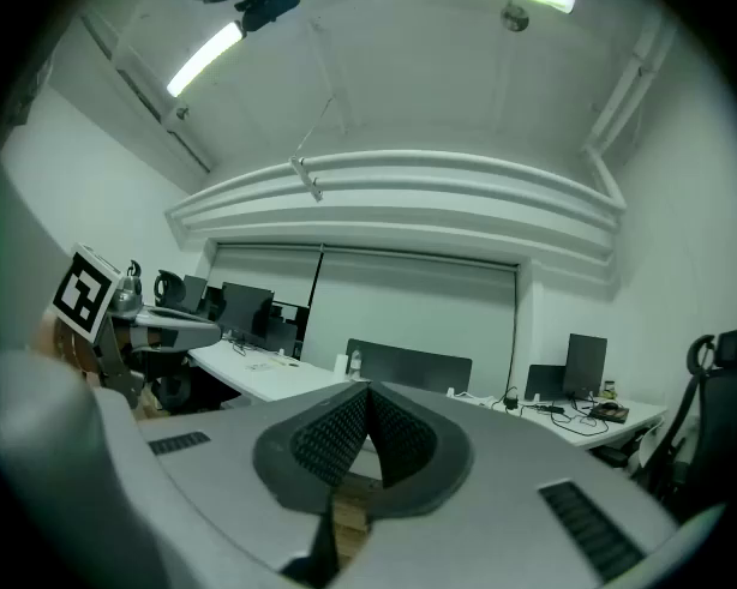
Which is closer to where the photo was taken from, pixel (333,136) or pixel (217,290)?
pixel (333,136)

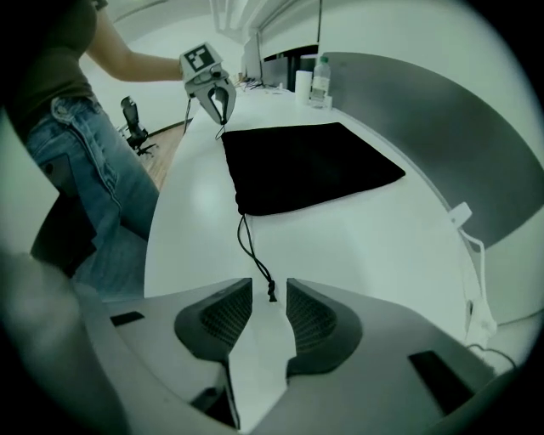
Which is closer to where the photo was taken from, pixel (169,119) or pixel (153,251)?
pixel (153,251)

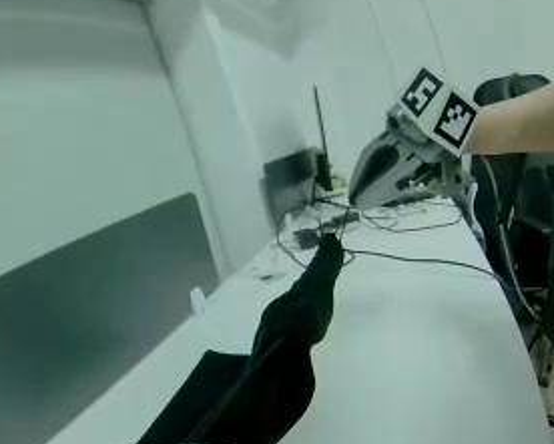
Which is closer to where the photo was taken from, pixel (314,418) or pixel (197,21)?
pixel (314,418)

